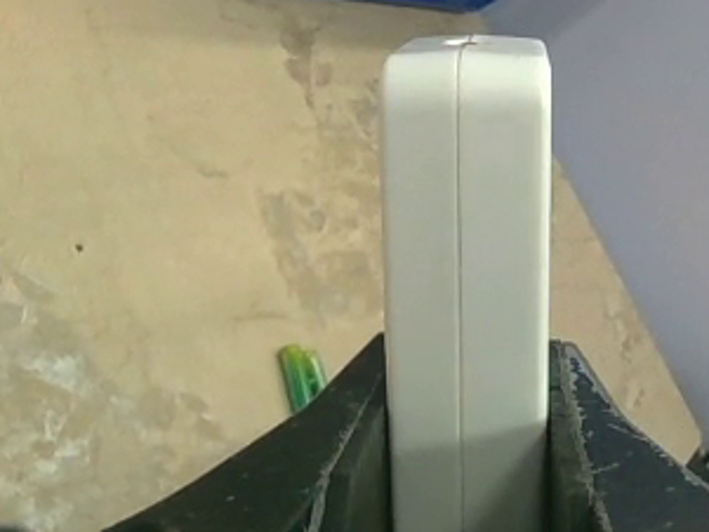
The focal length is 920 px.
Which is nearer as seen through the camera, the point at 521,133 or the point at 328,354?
the point at 521,133

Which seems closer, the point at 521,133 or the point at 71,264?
the point at 521,133

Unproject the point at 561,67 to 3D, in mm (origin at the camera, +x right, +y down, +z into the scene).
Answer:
(192, -185, 827)

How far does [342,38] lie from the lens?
0.636 meters

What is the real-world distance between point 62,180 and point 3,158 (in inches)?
1.00

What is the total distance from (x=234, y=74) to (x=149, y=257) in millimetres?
146

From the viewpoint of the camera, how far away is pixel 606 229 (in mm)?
827

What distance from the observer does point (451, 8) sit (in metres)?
0.767

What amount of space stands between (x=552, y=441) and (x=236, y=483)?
3.4cm

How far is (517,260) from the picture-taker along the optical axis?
4.07 inches

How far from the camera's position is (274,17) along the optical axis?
1.930 feet

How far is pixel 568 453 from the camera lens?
0.095 meters

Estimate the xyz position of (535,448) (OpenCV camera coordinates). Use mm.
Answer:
(22, 22, 109)

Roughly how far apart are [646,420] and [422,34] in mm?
357

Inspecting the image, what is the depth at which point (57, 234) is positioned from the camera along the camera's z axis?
409 millimetres

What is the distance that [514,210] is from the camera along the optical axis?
0.102m

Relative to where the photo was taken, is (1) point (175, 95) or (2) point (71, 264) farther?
(1) point (175, 95)
